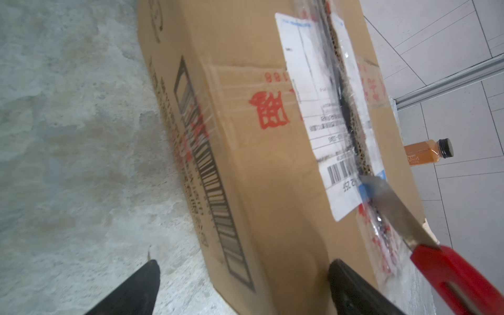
Suppose the grey blade at 387,202 and the white shipping label at 308,71 swapped spots. In the image, which side of the grey blade at 387,202 would the white shipping label at 308,71 then be on: right or left? Answer: right
Suppose the picture is rotated 180 degrees. Which side of the gripper would the white shipping label at 308,71 then be on, left or right? Answer: left
With a gradient filter shading the lower part of the frame, which of the grey blade at 387,202 or the white shipping label at 308,71 receives heavier shading? Answer: the grey blade
